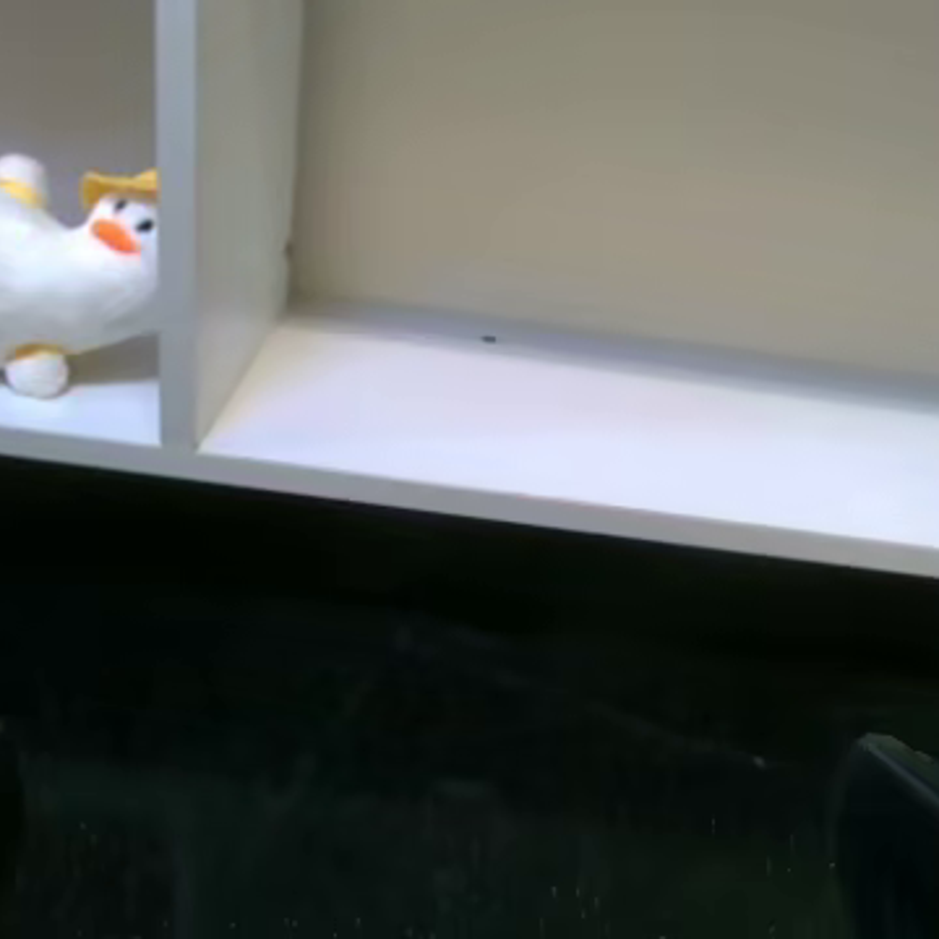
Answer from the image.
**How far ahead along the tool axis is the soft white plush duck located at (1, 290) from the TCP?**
~22.9 cm

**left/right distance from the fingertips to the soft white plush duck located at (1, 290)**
left by 15.8 cm

